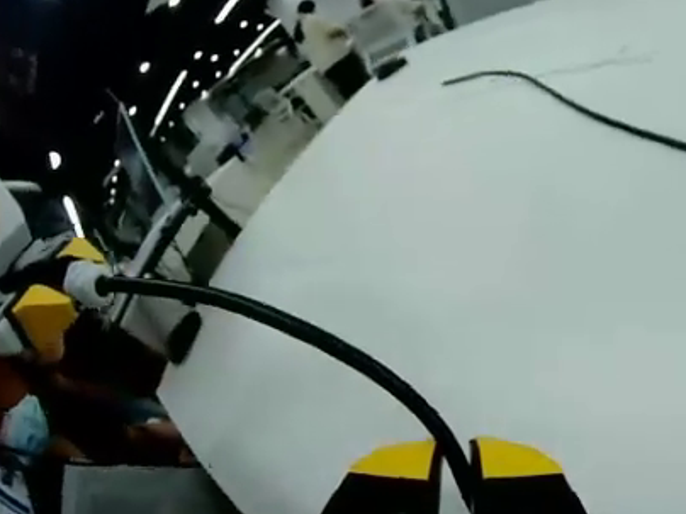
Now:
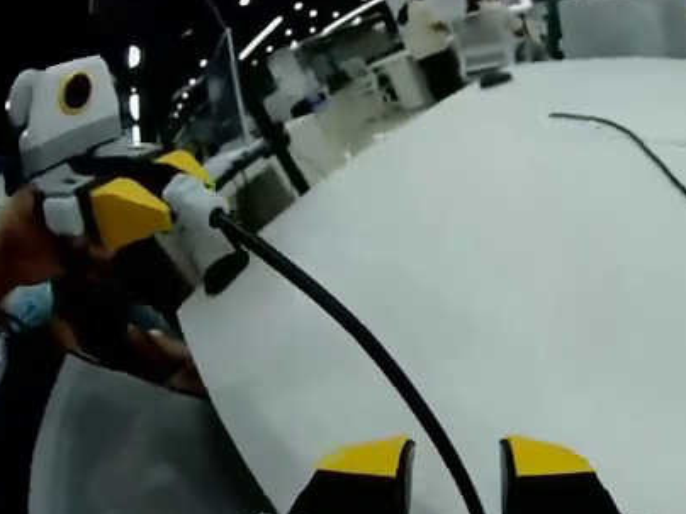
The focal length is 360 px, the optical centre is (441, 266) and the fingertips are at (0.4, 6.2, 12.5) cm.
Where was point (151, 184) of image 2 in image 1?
[55, 281]
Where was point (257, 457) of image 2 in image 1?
[254, 507]
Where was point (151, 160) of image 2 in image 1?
[55, 256]
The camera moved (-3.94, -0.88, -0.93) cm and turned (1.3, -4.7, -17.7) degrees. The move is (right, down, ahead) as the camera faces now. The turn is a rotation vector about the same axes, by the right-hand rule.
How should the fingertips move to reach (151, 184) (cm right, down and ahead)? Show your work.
In image 1: (55, 281)
Lens distortion: too large to triangulate
Depth ≈ 14.4 cm
Right of the camera ≈ -15.7 cm
Down from the camera ≈ -4.4 cm
From the fingertips = (right, down, depth) - fingertips = (-15.7, -4.4, 14.4) - (0.4, 6.2, 12.5) = (-16.1, -10.6, 1.9) cm
If I closed now, would that point be between the fingertips? no
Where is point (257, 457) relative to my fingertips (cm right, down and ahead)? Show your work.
In image 1: (254, 507)
Lens distortion: too large to triangulate
Depth ≈ 24.1 cm
Right of the camera ≈ -15.4 cm
Down from the camera ≈ 16.0 cm
From the fingertips = (right, down, depth) - fingertips = (-15.4, 16.0, 24.1) - (0.4, 6.2, 12.5) = (-15.8, 9.8, 11.6) cm
If I closed now, would that point be between the fingertips? no
